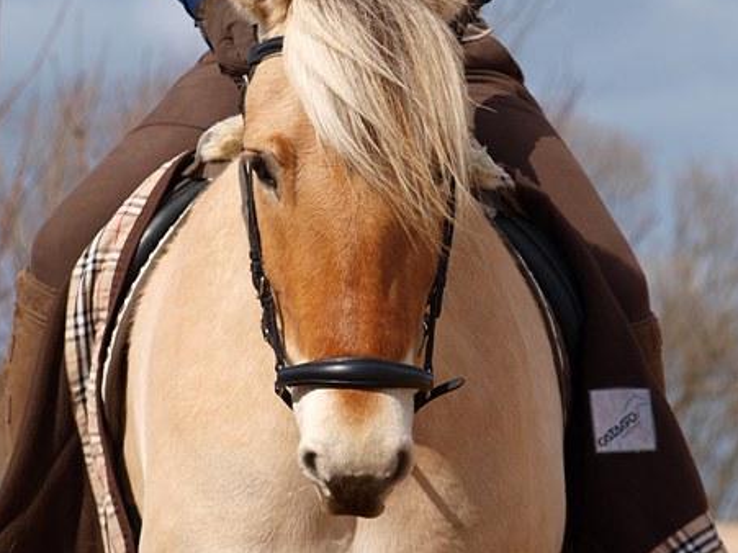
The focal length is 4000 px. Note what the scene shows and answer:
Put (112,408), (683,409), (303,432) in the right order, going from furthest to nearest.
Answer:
(683,409) → (112,408) → (303,432)

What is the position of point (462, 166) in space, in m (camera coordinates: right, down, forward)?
(0.18, -0.21, 7.65)

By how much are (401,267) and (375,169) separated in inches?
7.3

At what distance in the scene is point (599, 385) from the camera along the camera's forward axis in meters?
9.44

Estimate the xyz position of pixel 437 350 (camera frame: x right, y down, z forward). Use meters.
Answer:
(0.14, 0.15, 8.13)

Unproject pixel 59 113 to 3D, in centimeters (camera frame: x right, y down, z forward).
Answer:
(-224, -118, 2891)

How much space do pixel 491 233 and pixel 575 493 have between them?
1022 millimetres

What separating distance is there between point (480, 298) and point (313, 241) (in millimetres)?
1302

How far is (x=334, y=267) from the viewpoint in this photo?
7219 mm

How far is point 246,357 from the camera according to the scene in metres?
8.06

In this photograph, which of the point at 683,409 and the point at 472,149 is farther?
the point at 683,409

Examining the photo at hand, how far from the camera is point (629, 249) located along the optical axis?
10.4 metres

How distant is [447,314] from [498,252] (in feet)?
1.79

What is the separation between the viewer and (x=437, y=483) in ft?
26.5

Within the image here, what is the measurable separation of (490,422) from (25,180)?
1841 centimetres

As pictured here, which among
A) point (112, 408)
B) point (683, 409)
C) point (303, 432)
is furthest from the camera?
point (683, 409)

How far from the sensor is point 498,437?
27.5 ft

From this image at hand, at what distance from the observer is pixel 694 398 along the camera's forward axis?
66.8 meters

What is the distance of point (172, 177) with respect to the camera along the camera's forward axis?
9588 mm

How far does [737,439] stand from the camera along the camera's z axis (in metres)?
66.0

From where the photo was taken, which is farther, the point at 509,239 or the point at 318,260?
the point at 509,239

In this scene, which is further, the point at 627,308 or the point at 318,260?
the point at 627,308

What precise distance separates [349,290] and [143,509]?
1.66 meters
